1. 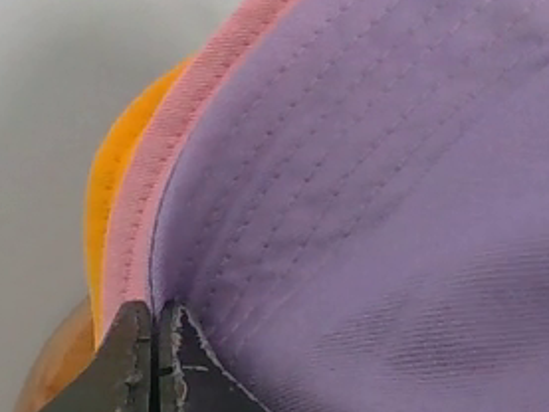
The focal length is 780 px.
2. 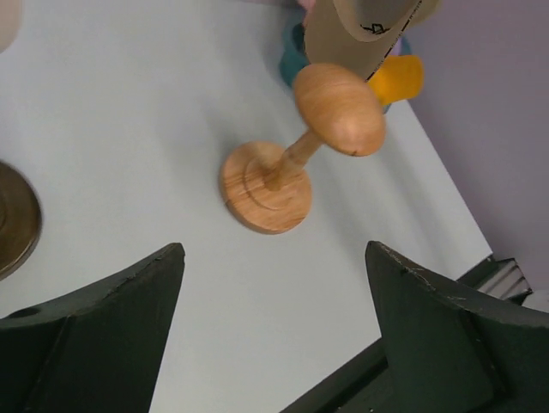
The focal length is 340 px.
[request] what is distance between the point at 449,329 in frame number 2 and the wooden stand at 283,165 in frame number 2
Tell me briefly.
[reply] About 0.409 m.
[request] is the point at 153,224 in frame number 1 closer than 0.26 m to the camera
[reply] Yes.
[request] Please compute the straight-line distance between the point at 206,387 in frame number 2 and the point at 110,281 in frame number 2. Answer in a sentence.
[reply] I get 0.353 m.
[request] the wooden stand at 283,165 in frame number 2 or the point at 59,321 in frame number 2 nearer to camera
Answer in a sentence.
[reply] It's the point at 59,321 in frame number 2.
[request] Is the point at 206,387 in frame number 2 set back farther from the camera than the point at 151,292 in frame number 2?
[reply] Yes.
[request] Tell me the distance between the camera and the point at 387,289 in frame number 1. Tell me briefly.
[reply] About 0.142 m.
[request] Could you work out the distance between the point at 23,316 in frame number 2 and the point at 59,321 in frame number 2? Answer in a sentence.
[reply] They're about 0.013 m apart.
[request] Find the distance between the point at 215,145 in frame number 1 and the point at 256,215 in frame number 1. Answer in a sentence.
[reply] That's roughly 0.015 m.
